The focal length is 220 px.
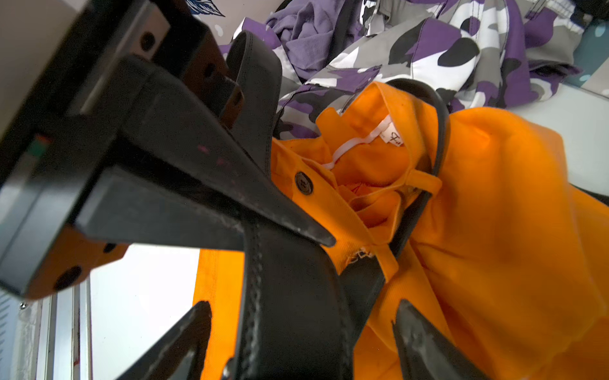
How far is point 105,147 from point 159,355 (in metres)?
0.06

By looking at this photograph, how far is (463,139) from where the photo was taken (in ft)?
0.61

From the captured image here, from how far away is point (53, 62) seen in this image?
0.194 feet

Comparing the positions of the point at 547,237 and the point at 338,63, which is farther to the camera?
the point at 338,63

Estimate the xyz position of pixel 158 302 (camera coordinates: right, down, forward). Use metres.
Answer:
(-0.178, 0.128, 0.264)

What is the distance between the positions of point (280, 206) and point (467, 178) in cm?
17.0

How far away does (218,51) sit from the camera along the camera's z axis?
3.75 inches

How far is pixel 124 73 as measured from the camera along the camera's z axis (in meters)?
0.06

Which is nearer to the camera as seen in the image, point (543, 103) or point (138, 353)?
point (138, 353)

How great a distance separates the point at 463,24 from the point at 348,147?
228 millimetres

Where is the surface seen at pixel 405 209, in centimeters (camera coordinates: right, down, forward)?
(7.1, 1.3, 15.4)

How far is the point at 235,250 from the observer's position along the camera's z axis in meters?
0.07

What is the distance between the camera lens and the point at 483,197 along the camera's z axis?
0.529 feet

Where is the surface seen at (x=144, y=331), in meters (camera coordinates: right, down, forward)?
(-0.184, 0.152, 0.250)

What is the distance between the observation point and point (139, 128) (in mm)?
61

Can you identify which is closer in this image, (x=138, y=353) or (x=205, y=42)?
(x=205, y=42)

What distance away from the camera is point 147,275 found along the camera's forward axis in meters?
0.28

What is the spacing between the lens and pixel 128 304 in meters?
0.27

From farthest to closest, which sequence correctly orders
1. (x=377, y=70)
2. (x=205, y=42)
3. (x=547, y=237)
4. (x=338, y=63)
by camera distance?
(x=338, y=63) → (x=377, y=70) → (x=547, y=237) → (x=205, y=42)

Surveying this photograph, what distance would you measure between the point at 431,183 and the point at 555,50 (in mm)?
364

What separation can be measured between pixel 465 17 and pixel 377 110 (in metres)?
0.18

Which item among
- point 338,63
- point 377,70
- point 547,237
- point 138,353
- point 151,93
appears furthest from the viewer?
point 338,63

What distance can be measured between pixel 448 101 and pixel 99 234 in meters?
0.30
